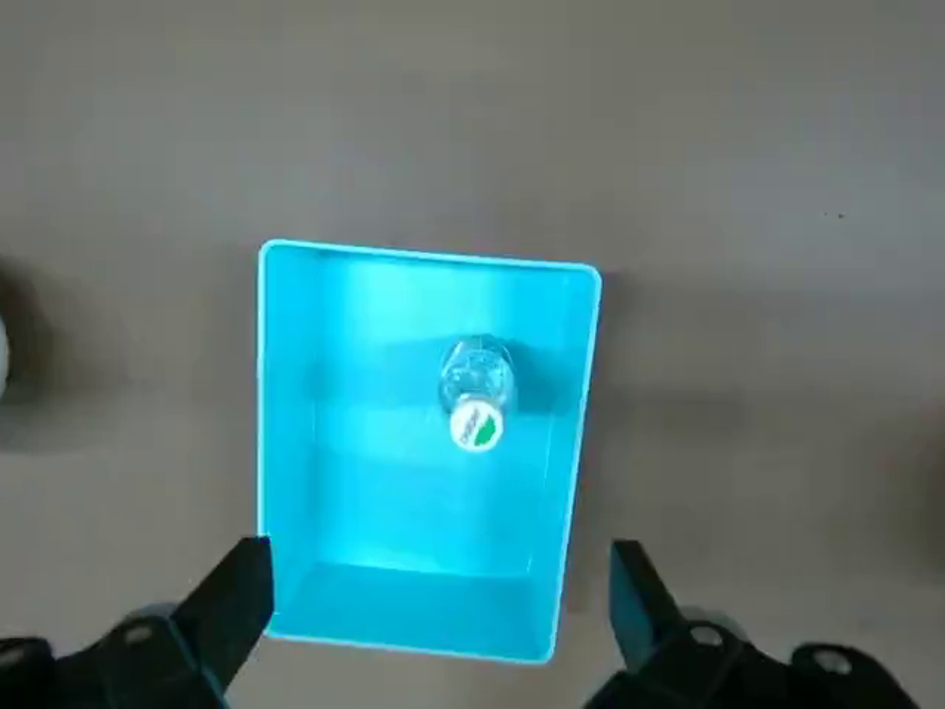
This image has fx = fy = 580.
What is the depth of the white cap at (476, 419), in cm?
35.0
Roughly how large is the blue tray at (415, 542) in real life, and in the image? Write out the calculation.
True size ≈ 33.4 cm
Edges: (400, 648), (431, 255)
Apparent size = sqrt((431 - 400)^2 + (648 - 255)^2) = 394 px
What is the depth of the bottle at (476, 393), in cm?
41.5
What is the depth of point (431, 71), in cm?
47.0
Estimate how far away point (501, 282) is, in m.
0.503
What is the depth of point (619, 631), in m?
0.130
